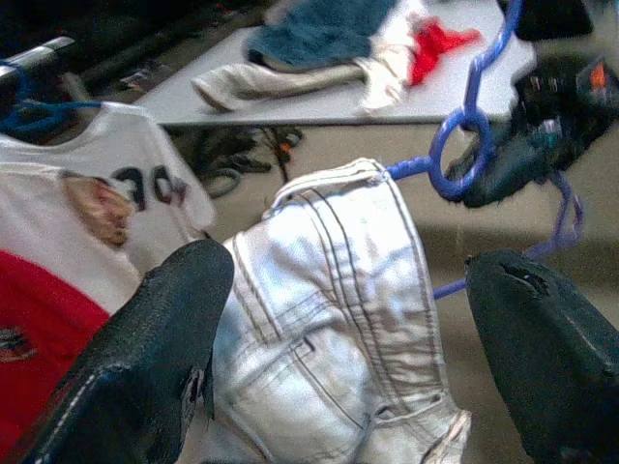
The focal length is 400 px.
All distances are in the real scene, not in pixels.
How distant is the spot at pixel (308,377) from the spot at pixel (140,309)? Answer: The distance is about 3.0 in.
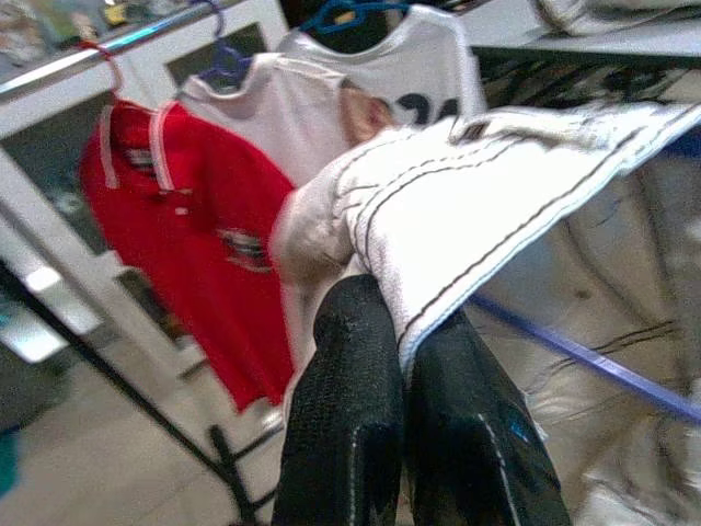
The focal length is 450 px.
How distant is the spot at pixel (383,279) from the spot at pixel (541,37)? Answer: The distance is about 27.6 in.
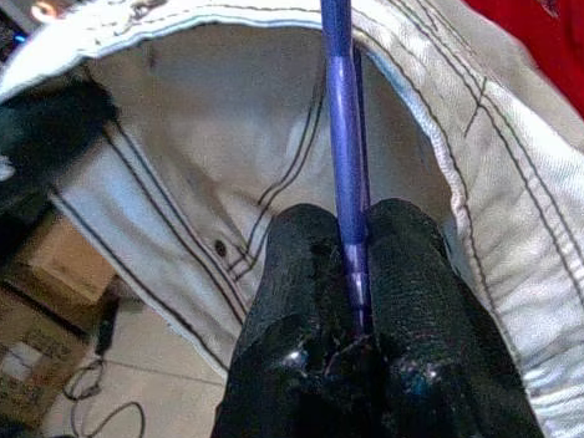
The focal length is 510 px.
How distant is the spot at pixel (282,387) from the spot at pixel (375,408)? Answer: The distance is about 0.6 in.
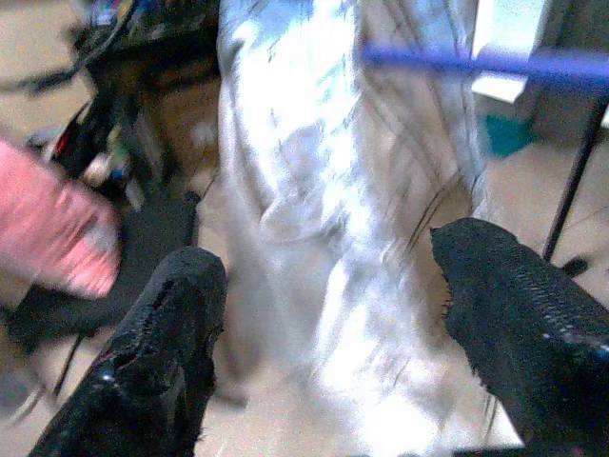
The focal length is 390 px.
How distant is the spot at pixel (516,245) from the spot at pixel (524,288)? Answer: The distance is about 0.6 in.
